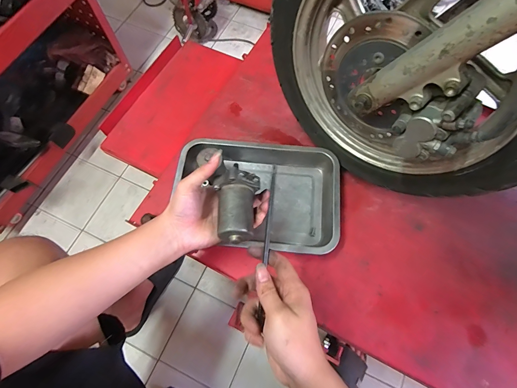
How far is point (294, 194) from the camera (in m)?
0.540
